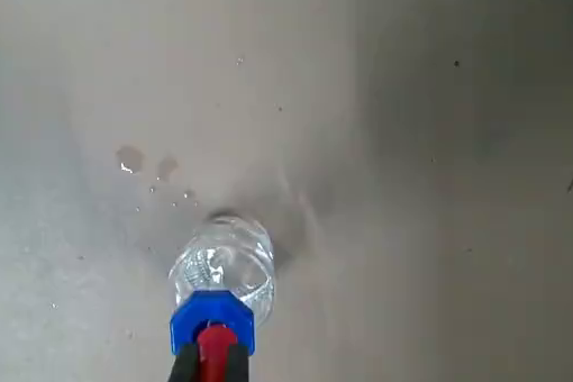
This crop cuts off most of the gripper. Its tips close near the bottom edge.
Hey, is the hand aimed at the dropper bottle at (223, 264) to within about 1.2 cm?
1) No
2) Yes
1
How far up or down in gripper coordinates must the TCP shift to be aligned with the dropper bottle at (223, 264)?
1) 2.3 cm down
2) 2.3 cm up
2
